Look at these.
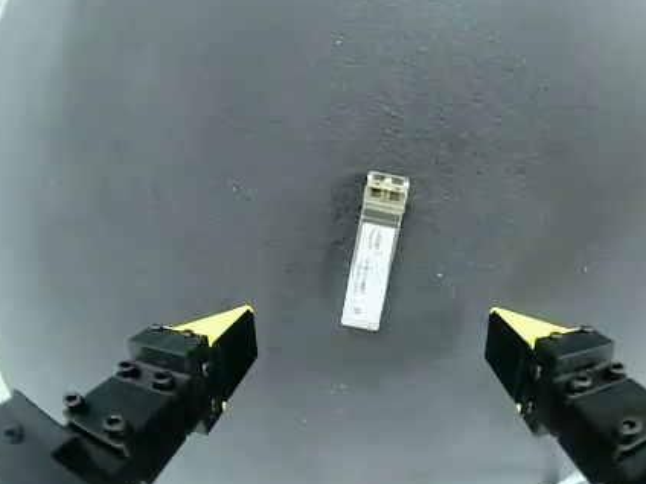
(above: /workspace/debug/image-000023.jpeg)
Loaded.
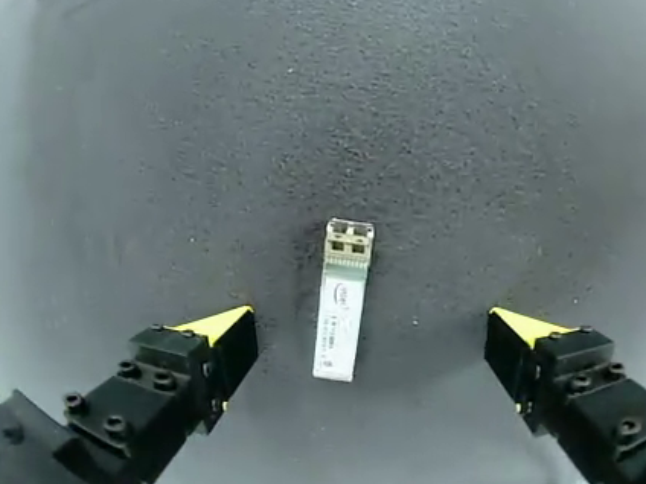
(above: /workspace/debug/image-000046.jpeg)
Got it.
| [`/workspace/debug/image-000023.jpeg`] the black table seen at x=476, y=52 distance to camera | 10.8 centimeters. |
